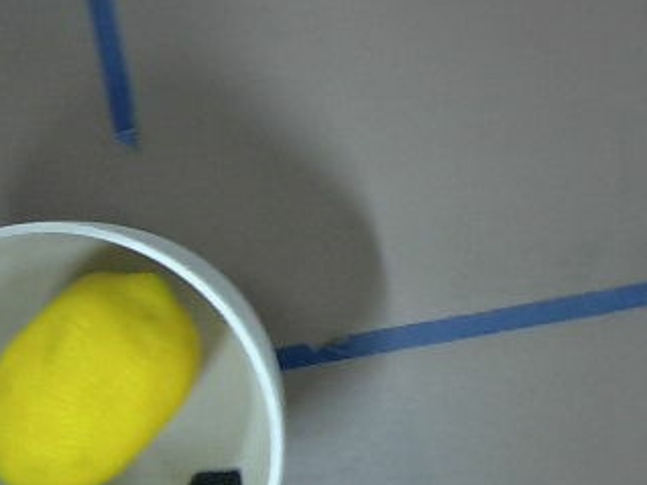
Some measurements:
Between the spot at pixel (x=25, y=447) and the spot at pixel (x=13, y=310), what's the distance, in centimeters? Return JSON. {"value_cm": 5.6}
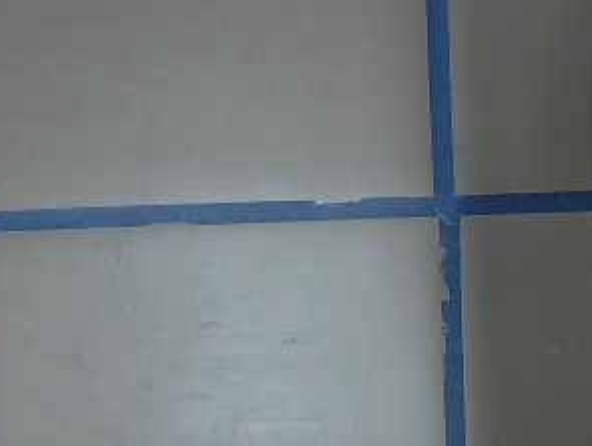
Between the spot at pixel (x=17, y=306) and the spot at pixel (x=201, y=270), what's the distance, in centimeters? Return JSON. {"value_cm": 9.3}
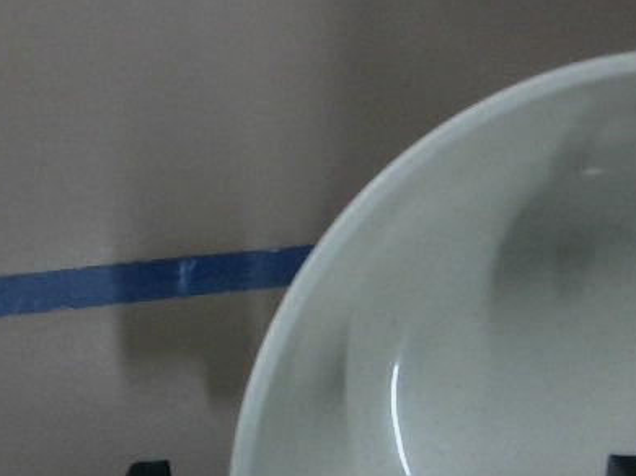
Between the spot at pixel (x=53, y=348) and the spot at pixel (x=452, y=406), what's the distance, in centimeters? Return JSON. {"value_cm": 10.0}
